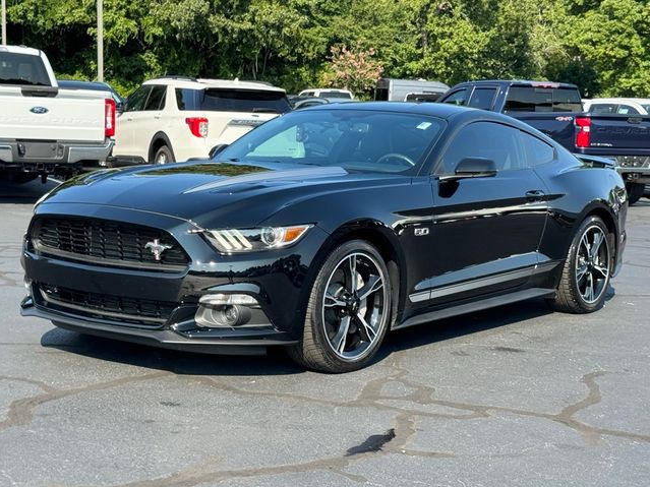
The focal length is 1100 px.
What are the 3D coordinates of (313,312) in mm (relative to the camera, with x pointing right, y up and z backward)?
(-59, -366, -5847)

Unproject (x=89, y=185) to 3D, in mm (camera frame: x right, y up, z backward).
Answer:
(-1349, 332, -6312)

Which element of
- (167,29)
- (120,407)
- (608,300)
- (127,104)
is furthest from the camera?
(167,29)

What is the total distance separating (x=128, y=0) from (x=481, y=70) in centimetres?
1671

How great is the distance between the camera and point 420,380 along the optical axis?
6.04 meters

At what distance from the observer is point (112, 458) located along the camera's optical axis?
449 cm

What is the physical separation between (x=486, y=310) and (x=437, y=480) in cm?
405

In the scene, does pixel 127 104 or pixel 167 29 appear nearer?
pixel 127 104

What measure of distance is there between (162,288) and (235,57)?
43.5 meters

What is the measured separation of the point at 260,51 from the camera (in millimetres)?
48628

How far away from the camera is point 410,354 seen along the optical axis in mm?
6719

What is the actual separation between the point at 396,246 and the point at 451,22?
46404mm

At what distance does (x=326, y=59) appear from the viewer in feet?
177

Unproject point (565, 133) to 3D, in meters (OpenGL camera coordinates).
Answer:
(3.82, 1.75, -17.58)

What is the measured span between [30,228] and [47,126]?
846 centimetres

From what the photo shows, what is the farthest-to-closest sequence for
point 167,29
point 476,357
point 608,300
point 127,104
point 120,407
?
point 167,29, point 127,104, point 608,300, point 476,357, point 120,407

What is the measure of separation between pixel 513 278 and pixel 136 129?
1143 centimetres

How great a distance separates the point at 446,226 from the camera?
264 inches

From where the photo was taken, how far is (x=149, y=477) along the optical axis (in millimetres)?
4273

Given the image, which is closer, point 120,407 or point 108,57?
point 120,407

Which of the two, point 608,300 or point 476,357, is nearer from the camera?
point 476,357

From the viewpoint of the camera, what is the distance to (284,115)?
7.86 meters

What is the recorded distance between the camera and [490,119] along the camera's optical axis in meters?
7.61
